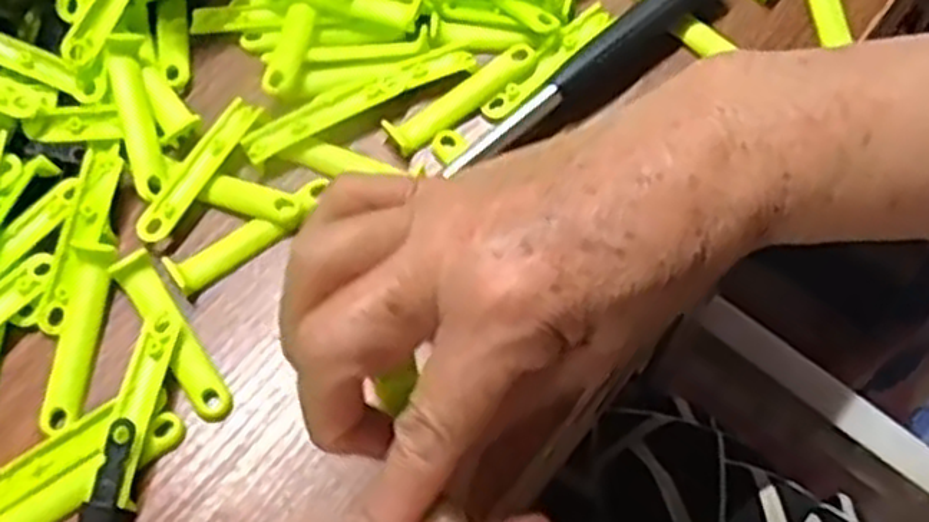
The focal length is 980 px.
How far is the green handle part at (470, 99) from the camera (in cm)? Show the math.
Endpoints: (395, 142), (536, 53)
Actual span ≈ 7.4 cm
Apparent span = sqrt((536 - 395)^2 + (142 - 53)^2) = 167 px
Depth = focal length * actual span / apparent span = 980 * 7.4 / 167 = 43.4 cm
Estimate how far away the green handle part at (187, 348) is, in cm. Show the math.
Endpoints: (124, 257), (224, 416)
Actual span ≈ 7.4 cm
Apparent span = sqrt((224 - 124)^2 + (416 - 257)^2) = 188 px
Depth = focal length * actual span / apparent span = 980 * 7.4 / 188 = 38.6 cm
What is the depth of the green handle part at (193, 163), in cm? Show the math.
Endpoints: (247, 104), (141, 241)
Actual span ≈ 7.3 cm
Apparent span = sqrt((247 - 141)^2 + (241 - 104)^2) = 173 px
Depth = focal length * actual span / apparent span = 980 * 7.3 / 173 = 41.4 cm
